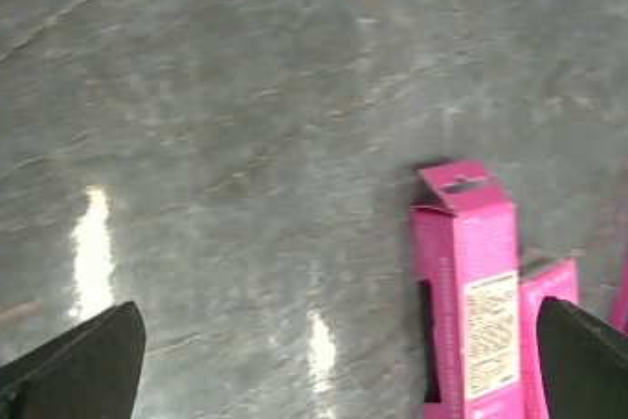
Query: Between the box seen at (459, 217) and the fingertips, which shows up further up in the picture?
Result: The box seen at (459, 217).
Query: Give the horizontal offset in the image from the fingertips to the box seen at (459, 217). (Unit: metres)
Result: Right 0.050 m.
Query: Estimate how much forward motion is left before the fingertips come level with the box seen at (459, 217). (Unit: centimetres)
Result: Roughly 11.8 cm.
